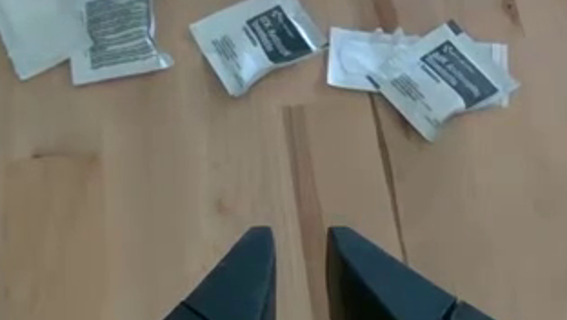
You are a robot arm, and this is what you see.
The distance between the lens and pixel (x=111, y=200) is 26.9 cm.
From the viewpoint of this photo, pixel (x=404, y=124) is 29.0 cm away.
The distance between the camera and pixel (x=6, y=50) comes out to 29.3 cm.
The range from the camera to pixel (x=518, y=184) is 28.3 cm.
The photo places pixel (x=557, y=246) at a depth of 27.3 cm.
